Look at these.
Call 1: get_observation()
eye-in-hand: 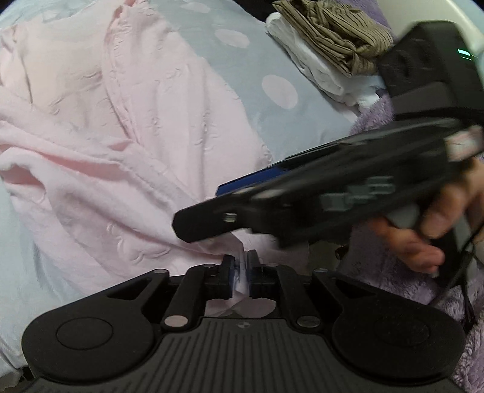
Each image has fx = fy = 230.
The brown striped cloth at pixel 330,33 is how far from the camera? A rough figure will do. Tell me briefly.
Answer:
Somewhere near 27 centimeters.
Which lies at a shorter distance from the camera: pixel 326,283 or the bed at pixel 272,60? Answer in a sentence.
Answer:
Pixel 326,283 is nearer.
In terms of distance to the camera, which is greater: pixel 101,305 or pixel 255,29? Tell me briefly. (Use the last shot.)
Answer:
Probably pixel 255,29.
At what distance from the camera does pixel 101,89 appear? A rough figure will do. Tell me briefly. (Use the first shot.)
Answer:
19 centimeters, roughly.
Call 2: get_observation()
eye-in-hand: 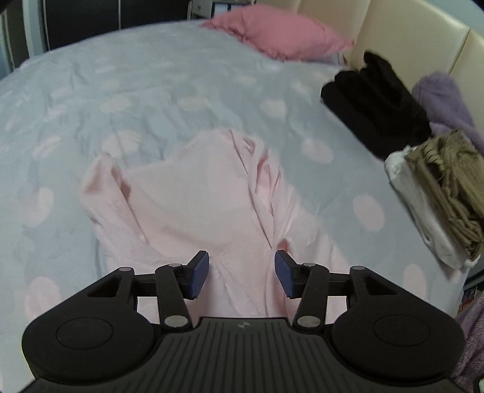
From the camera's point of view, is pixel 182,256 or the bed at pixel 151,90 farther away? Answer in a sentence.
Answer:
The bed at pixel 151,90 is the more distant one.
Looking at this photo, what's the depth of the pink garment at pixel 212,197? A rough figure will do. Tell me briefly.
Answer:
Looks like 29 centimeters.
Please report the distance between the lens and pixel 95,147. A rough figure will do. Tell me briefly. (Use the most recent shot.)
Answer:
Estimated at 30 centimeters.
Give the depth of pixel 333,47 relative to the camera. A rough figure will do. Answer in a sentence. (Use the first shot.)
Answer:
Pixel 333,47 sits about 28 centimeters away.
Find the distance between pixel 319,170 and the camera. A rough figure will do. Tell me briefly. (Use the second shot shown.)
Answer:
Roughly 36 centimeters.
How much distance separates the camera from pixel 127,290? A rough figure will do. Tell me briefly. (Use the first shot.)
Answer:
Maybe 7 centimeters.
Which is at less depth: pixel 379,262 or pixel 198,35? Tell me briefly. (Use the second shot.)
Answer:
Pixel 379,262.
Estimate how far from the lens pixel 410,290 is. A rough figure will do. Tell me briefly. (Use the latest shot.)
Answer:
Close to 25 centimeters.
